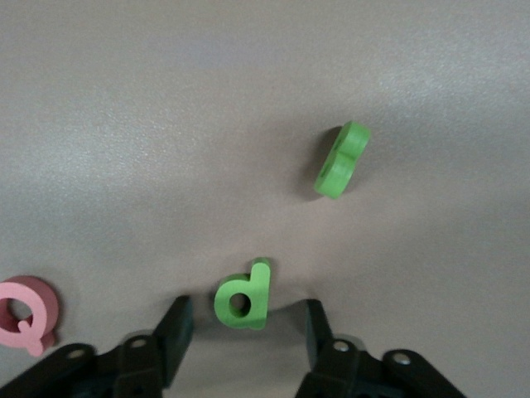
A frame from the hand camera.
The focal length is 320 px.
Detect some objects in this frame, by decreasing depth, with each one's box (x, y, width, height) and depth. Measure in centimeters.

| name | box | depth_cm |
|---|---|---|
| pink letter Q | [0, 276, 59, 81] | 14.8 |
| green foam number | [214, 258, 57, 72] | 14.3 |
| green foam number | [314, 121, 56, 78] | 12.0 |

